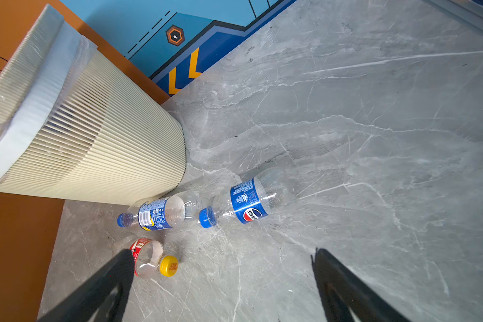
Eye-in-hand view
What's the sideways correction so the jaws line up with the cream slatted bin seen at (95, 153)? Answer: Left by 7 in
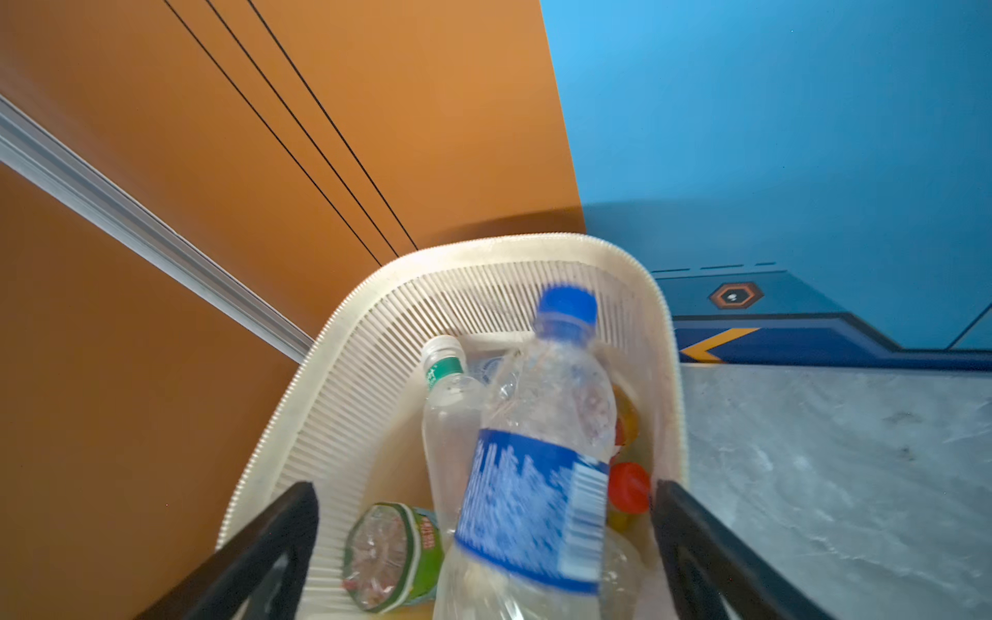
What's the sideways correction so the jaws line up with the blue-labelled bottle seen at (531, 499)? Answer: Right by 1 in
